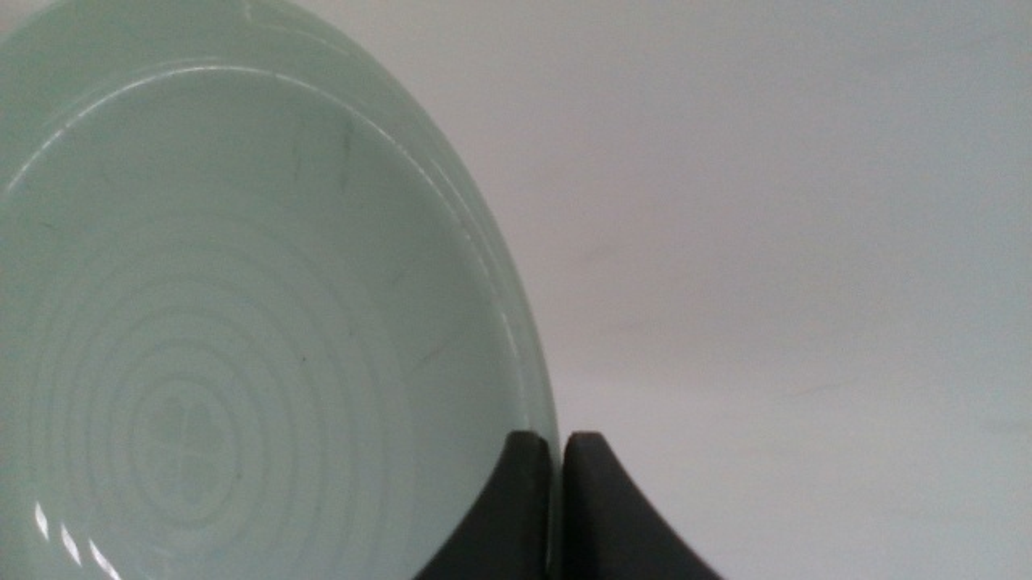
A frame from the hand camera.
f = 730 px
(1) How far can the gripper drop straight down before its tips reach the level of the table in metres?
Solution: 0.154
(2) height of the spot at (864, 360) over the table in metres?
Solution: 0.000
